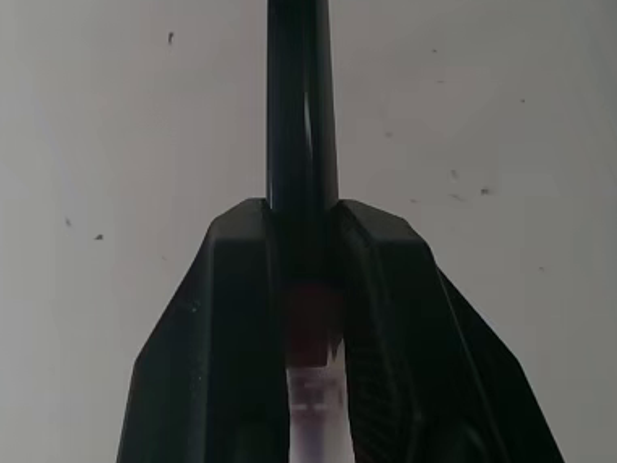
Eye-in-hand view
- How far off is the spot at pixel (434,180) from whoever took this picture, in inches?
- 6.6 inches
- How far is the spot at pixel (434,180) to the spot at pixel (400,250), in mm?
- 94 millimetres
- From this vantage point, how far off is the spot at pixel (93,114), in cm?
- 23.1 centimetres
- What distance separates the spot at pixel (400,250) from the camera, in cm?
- 7.8 centimetres
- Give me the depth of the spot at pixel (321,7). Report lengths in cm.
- 10.4 centimetres
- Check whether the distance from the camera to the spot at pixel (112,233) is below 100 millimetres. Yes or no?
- no
